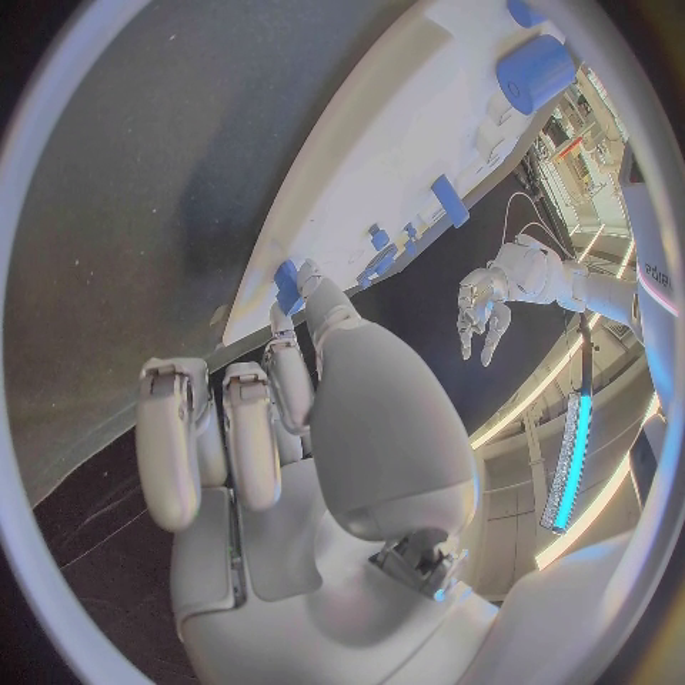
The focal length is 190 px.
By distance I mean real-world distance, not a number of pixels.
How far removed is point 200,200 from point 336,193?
0.187 feet

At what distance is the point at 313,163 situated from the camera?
0.214 feet

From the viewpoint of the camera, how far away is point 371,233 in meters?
0.14

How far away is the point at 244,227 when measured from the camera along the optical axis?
8.2 cm

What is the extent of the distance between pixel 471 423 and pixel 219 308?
1597 mm

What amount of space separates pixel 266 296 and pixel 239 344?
86mm

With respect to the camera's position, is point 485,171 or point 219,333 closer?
point 219,333

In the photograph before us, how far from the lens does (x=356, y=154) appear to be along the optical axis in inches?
2.43

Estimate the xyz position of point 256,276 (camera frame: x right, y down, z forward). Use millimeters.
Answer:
(-50, -33, 111)

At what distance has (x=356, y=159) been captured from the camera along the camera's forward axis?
6.4cm

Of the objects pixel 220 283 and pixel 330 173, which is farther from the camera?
pixel 220 283

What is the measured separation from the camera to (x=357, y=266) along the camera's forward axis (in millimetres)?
258

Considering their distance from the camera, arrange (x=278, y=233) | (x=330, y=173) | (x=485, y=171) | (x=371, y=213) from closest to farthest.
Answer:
(x=330, y=173), (x=278, y=233), (x=371, y=213), (x=485, y=171)

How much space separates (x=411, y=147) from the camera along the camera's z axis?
0.07 meters

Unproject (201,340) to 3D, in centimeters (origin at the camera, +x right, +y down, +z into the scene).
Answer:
(-11.0, -0.1, 13.5)

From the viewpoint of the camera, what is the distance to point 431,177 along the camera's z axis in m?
0.12

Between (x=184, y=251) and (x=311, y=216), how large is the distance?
0.195 feet

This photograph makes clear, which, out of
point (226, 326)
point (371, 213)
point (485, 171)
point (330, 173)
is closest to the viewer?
point (330, 173)

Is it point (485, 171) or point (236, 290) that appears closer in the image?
point (236, 290)

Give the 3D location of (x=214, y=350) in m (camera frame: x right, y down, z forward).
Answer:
(-0.120, 0.007, 0.168)

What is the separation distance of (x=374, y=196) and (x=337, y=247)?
4.4 cm

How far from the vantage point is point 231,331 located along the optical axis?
0.15 meters

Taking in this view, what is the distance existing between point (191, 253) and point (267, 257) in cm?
4.3
